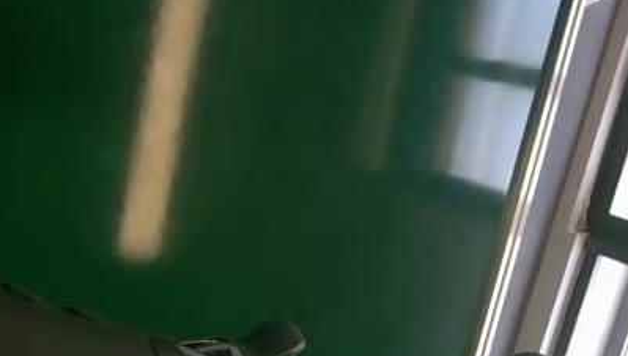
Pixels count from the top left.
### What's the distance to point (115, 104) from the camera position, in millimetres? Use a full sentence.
Point (115, 104) lies at roughly 403 millimetres from the camera.

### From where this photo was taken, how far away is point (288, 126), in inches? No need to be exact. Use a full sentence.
The depth of point (288, 126) is 20 inches.

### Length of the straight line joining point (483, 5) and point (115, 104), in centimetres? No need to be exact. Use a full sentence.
The vector from point (483, 5) to point (115, 104) has a length of 39 centimetres.

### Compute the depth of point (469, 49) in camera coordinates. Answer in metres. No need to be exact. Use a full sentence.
Relative to the camera, point (469, 49) sits at a depth of 0.65 metres.

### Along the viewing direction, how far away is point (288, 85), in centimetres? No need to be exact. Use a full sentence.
Seen from the camera, point (288, 85) lies at a depth of 49 centimetres.

